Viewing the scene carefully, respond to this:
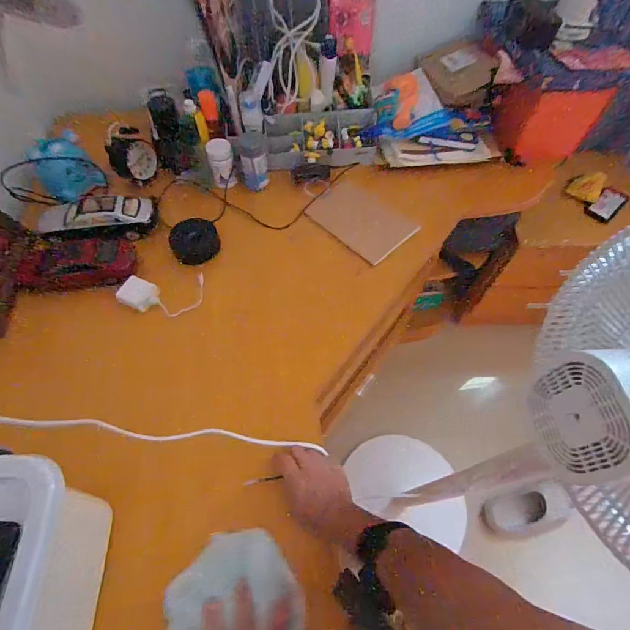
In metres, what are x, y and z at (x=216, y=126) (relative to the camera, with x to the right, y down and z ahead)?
(-0.192, -0.370, 0.718)

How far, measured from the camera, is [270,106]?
0.743 metres

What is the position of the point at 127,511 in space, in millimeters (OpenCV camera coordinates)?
(-245, 256, 479)

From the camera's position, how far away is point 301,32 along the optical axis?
0.709 metres

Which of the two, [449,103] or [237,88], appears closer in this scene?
[237,88]

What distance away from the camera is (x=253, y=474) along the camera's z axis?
508 mm

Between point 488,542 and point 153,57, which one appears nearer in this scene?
point 153,57

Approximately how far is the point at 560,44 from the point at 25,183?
1.089m

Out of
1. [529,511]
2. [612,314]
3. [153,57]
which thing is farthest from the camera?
[529,511]

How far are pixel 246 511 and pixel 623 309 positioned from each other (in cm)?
51.6

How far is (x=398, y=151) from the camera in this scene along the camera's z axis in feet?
2.636

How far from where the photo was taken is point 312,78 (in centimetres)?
73.3

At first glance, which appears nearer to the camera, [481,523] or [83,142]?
[83,142]

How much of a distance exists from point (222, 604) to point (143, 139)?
796 mm

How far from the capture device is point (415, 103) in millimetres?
782

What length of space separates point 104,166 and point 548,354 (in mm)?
841

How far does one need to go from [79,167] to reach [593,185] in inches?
50.60

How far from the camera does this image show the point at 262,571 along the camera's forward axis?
45.4 centimetres

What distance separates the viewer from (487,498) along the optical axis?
103.0 centimetres

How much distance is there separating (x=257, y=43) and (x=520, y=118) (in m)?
0.557

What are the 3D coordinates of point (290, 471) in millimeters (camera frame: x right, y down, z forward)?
(-34, 214, 500)

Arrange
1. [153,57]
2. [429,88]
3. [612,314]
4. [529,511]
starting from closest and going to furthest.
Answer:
[612,314] < [153,57] < [429,88] < [529,511]

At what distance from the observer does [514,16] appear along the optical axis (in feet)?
2.507
